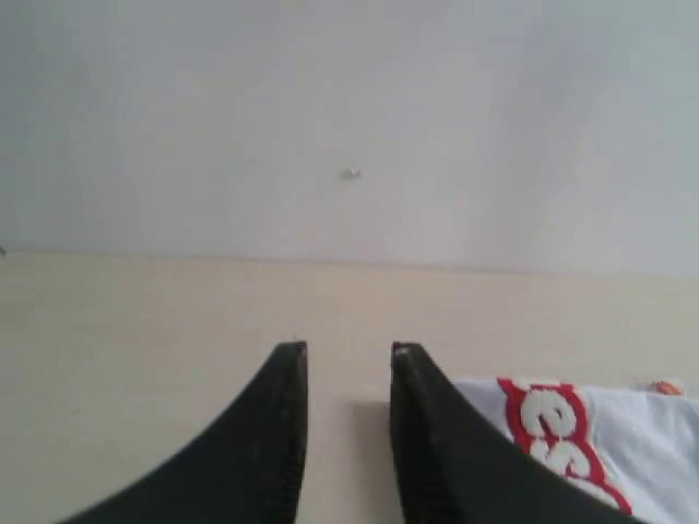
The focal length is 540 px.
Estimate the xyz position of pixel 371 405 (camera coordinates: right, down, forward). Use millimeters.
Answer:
(22, 152, 489)

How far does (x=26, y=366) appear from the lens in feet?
1.576

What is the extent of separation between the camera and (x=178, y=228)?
0.640 metres

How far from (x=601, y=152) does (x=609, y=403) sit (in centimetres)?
32.5

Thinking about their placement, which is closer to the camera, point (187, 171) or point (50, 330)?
point (50, 330)

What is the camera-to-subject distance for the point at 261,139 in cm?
59.6

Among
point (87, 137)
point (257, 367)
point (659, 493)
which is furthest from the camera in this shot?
point (87, 137)

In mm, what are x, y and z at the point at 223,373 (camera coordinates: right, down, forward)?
(-116, 127, 502)

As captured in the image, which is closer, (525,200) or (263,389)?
(263,389)

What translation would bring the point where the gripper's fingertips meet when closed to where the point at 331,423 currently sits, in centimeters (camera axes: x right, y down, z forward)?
(-1.6, 12.8, 34.6)

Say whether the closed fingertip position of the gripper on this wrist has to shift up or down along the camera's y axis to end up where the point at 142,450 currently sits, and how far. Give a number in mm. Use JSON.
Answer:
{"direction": "down", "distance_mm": 133}

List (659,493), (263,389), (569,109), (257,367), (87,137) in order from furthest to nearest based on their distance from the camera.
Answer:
1. (569,109)
2. (87,137)
3. (257,367)
4. (659,493)
5. (263,389)

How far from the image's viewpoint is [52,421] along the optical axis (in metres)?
0.432

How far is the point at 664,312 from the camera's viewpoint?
0.703m

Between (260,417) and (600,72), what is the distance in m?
0.636

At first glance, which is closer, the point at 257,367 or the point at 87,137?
the point at 257,367

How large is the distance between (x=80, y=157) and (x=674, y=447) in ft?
2.067

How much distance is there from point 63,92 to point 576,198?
603mm

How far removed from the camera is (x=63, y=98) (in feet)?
1.798

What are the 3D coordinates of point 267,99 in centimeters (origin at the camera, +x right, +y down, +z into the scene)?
(-8.6, -14.7, 57.4)

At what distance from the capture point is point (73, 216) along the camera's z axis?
61.4 centimetres

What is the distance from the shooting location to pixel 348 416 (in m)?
0.475

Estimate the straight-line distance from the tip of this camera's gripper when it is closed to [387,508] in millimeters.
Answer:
330

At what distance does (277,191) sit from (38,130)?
0.254m

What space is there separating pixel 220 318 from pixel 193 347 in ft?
0.175

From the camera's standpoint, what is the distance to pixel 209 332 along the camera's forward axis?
0.552 meters

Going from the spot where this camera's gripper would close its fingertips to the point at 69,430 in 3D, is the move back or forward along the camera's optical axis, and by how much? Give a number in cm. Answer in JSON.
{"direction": "forward", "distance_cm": 30.7}
